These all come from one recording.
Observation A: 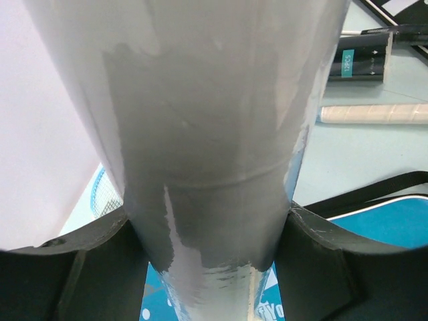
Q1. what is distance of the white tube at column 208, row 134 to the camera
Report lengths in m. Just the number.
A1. 0.057

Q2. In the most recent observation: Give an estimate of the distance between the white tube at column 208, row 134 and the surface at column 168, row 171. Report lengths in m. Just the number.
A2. 0.015

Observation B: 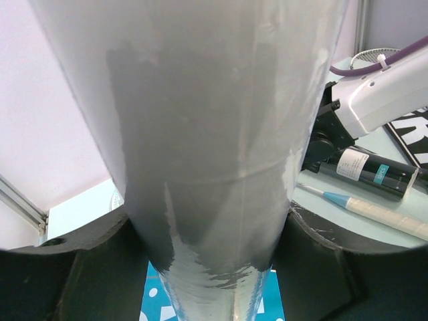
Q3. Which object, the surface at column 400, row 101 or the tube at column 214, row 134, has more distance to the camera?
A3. surface at column 400, row 101

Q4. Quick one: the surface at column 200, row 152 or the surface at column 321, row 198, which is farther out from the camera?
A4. surface at column 321, row 198

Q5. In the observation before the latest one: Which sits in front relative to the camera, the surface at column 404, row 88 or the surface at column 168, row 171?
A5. surface at column 168, row 171

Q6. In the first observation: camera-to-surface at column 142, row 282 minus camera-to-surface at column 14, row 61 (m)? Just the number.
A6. -0.375

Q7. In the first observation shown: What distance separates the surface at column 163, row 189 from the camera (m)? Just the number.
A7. 0.069

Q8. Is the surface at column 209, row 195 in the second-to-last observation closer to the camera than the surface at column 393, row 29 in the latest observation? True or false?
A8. true

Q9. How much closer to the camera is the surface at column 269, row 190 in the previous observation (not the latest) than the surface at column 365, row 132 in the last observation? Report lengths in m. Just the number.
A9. 0.216

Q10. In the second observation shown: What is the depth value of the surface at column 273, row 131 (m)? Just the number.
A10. 0.063

